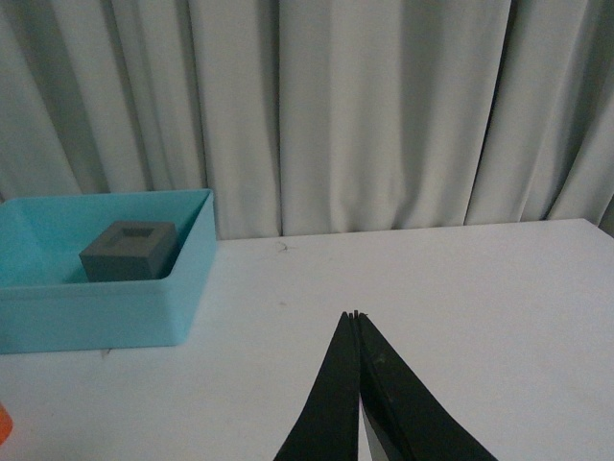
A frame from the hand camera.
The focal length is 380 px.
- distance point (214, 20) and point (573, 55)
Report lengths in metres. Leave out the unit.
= 0.491
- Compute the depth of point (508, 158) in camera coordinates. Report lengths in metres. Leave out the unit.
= 0.600
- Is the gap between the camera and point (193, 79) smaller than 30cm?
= no
